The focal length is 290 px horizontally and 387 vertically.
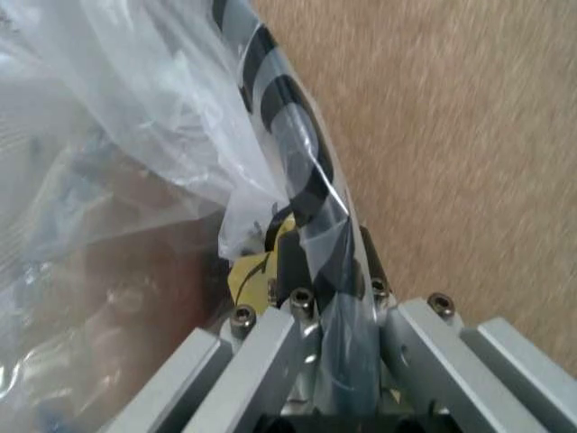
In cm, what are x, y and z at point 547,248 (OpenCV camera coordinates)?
(22.8, 1.9, 25.2)

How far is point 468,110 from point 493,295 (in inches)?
5.19

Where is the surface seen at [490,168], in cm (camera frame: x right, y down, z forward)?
(19.0, -3.5, 26.9)

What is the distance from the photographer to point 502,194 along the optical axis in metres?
0.265

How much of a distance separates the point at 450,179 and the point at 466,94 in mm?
62

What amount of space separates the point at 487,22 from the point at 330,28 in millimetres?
154

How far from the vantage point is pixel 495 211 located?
26.7 centimetres

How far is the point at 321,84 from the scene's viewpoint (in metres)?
0.337

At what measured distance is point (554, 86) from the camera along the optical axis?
25.3 cm

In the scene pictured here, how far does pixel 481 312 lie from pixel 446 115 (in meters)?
0.144

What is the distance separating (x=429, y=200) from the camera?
11.33 inches

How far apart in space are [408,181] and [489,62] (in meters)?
0.108

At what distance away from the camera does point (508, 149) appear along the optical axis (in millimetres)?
264

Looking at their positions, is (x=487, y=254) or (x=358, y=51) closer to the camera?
(x=487, y=254)

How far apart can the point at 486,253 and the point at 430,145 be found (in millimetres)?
92

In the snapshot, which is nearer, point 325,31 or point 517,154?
point 517,154

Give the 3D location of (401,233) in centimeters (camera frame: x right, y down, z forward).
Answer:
(11.7, 1.1, 29.7)

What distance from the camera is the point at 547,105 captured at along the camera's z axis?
25.4cm

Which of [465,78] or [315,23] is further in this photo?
[315,23]

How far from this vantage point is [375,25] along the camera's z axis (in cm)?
31.5

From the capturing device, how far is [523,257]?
258 mm
